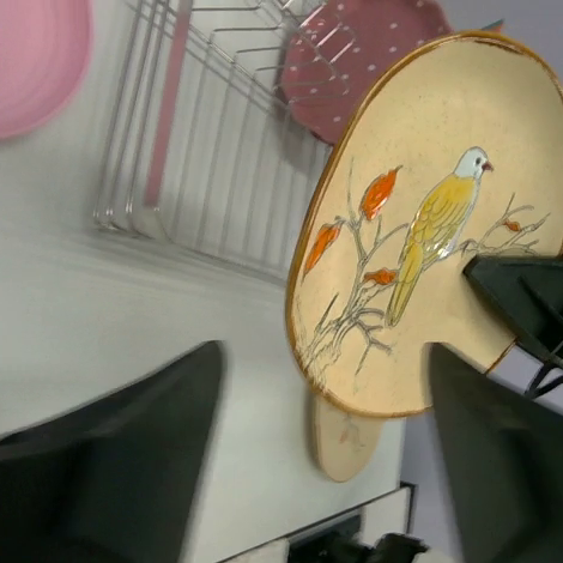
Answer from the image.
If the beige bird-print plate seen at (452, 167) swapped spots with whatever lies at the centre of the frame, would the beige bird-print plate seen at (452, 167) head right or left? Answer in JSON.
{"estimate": "left"}
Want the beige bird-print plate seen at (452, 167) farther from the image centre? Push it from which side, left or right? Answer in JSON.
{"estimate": "left"}
